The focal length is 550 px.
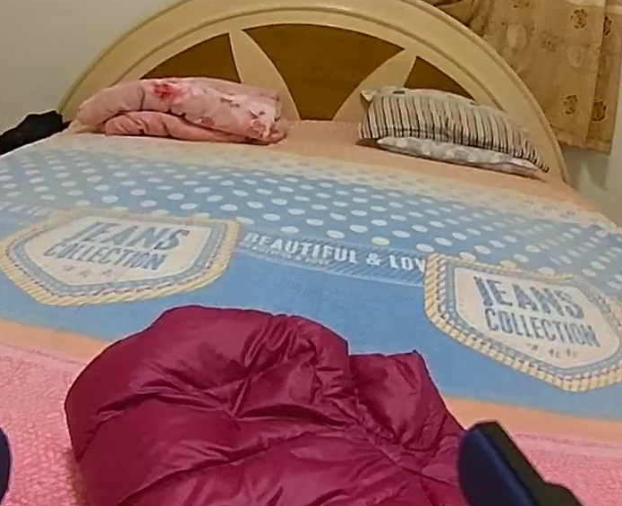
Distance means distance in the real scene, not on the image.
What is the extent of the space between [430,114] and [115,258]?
1.15m

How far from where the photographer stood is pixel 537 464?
413mm

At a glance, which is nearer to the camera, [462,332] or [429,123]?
[462,332]

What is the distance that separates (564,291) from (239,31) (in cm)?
136.6

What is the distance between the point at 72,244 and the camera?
668mm

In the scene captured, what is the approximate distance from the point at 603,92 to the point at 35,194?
1.81 metres

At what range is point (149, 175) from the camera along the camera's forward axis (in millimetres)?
1017

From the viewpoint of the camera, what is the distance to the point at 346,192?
1089 millimetres

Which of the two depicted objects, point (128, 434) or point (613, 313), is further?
point (613, 313)

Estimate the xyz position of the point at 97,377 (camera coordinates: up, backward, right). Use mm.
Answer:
(-80, -324, -134)

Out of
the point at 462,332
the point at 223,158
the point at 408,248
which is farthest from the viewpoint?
the point at 223,158

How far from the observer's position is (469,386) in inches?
20.30

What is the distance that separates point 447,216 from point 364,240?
255 millimetres

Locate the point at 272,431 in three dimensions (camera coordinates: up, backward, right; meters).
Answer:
(-0.105, -0.312, -0.021)

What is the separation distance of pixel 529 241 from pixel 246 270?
565mm

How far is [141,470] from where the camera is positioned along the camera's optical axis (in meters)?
0.25

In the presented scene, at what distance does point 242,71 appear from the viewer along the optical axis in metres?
1.76

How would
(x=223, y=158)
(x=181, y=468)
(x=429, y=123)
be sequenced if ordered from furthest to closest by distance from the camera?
(x=429, y=123) > (x=223, y=158) > (x=181, y=468)

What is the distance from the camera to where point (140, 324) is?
515 millimetres

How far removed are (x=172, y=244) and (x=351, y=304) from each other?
256 mm

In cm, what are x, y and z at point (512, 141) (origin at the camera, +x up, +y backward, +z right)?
(33.0, -154.2, 60.8)

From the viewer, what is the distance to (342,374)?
0.36 m

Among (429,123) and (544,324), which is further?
(429,123)
